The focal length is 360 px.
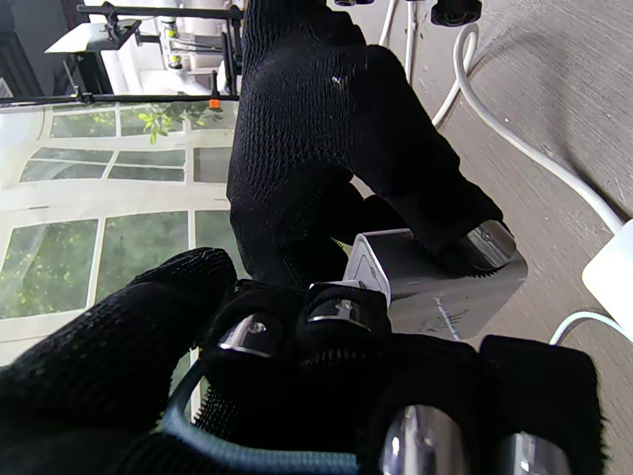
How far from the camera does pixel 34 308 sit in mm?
538

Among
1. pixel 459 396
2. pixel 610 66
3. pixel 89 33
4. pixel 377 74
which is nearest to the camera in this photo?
pixel 459 396

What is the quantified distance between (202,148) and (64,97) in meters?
0.372

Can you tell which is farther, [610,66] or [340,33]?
[610,66]

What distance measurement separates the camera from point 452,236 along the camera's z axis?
0.309ft

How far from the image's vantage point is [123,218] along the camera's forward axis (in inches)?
25.91

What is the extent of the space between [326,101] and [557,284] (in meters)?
0.227

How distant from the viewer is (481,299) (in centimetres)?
11.6

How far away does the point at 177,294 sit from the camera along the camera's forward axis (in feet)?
0.269

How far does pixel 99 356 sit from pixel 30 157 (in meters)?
0.862

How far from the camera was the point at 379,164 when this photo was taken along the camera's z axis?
94 millimetres

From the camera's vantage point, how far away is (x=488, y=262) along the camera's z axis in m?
0.097

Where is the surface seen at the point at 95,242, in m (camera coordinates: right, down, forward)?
(-0.377, 0.009, 0.619)

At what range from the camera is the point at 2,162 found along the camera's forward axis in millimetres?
702

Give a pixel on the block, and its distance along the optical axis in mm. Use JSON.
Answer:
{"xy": [436, 283], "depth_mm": 106}

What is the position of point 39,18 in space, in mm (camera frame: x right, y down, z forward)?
(-1688, -1333, 2237)

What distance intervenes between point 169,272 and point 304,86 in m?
0.063

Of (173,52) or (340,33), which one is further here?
(173,52)

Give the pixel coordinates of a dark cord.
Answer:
[250,458]
